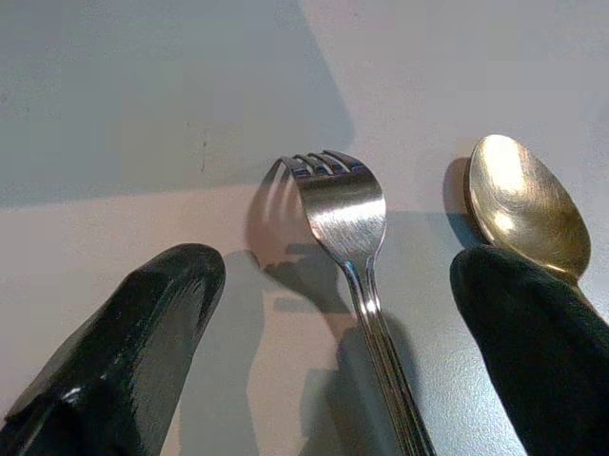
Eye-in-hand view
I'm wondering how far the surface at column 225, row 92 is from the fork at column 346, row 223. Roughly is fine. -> 109 mm
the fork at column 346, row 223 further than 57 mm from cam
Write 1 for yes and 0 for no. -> 1
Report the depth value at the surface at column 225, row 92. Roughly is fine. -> 188 mm
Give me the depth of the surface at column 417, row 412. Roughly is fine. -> 103 mm
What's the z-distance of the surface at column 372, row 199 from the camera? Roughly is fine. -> 122 mm
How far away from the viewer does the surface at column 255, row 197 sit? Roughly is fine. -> 152 mm
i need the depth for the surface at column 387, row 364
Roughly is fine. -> 109 mm
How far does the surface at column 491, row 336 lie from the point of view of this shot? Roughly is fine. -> 84 mm
